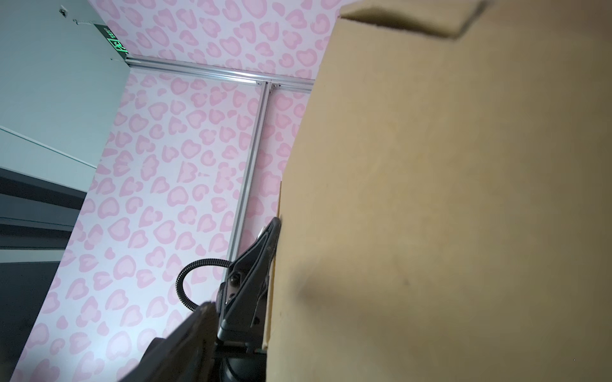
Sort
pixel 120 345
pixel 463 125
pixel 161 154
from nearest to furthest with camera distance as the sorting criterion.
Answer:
1. pixel 463 125
2. pixel 120 345
3. pixel 161 154

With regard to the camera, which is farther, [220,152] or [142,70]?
[142,70]

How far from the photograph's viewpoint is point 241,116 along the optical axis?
814 mm

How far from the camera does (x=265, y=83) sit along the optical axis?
0.815 metres

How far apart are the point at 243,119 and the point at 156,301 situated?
2.073 feet

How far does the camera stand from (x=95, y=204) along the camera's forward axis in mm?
722

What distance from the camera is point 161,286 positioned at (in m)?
0.670

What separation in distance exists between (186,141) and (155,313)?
536mm

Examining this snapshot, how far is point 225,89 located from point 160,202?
458 mm

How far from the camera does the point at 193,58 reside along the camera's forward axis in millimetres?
806

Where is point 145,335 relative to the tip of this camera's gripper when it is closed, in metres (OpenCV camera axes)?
(-0.474, 0.350, 0.545)

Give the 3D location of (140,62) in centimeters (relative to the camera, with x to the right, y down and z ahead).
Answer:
(-62.8, -46.4, 82.3)

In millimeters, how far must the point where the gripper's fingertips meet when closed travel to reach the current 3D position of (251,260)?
112

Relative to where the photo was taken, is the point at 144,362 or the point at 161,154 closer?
the point at 144,362

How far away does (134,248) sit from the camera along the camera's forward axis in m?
0.693

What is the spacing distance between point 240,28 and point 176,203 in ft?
1.871

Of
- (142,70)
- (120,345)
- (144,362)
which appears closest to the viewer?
(144,362)

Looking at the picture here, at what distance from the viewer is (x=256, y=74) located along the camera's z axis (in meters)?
0.816

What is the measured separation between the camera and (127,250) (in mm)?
691

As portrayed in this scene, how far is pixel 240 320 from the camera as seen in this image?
161 mm

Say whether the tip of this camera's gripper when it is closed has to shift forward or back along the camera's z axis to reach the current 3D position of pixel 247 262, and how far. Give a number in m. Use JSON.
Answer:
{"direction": "forward", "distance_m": 0.102}

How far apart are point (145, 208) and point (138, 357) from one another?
41.8 cm

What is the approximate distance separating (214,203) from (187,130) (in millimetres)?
284

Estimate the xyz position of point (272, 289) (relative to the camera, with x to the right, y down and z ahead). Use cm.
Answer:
(-2.2, 6.4, 15.1)

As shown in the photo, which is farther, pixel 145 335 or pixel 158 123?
pixel 158 123

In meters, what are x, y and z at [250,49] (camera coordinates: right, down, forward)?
(-0.183, -0.456, 0.736)

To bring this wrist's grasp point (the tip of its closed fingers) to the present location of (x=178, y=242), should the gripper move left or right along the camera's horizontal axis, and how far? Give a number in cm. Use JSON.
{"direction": "left", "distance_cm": 41.1}
